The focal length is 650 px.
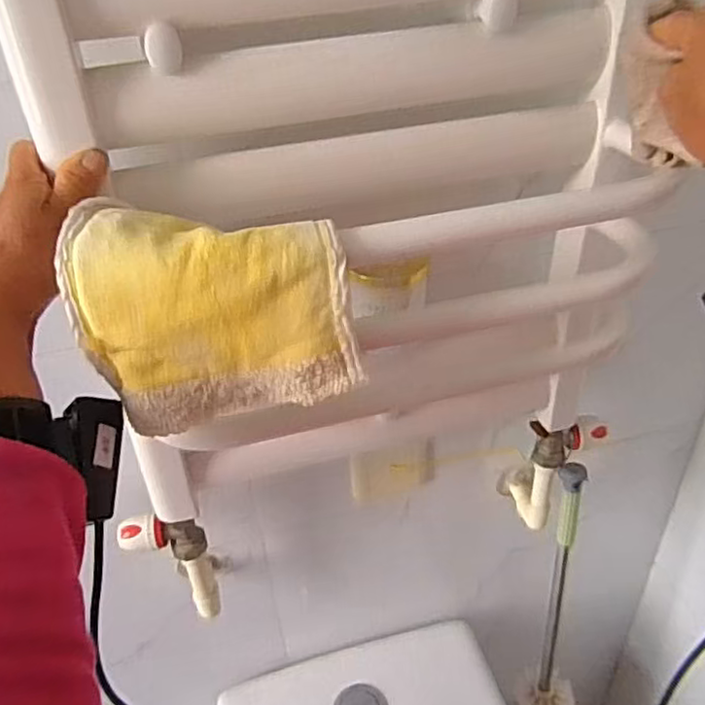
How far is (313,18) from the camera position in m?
0.452

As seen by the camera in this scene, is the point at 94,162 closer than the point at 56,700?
No

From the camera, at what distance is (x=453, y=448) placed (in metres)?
0.819

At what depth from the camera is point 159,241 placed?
341 mm

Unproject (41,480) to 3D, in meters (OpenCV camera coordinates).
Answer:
(-0.147, 0.061, 0.303)

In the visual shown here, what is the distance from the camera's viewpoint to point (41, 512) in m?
0.297

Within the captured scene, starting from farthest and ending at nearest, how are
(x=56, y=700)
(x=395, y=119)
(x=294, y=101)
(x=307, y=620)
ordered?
1. (x=307, y=620)
2. (x=395, y=119)
3. (x=294, y=101)
4. (x=56, y=700)

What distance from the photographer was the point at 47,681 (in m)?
0.261

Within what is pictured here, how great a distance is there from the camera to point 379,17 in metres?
0.471

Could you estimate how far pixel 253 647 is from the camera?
3.034ft

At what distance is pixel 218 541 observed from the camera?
75.3cm

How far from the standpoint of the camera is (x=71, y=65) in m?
0.369

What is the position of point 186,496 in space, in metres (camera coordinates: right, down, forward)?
(-0.151, 0.130, 0.583)

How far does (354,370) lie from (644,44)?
0.907 ft

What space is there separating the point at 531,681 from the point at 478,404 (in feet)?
1.535

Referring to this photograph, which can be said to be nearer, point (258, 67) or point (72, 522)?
point (72, 522)

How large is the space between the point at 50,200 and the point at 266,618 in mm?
713

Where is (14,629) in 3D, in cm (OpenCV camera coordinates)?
(-13.8, 11.3, 26.2)

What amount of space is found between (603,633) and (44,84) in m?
1.316

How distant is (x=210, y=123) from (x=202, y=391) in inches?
8.31

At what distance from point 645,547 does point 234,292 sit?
951 millimetres

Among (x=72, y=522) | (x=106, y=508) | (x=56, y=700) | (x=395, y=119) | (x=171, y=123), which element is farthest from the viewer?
(x=395, y=119)

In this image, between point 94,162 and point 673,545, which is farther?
point 673,545
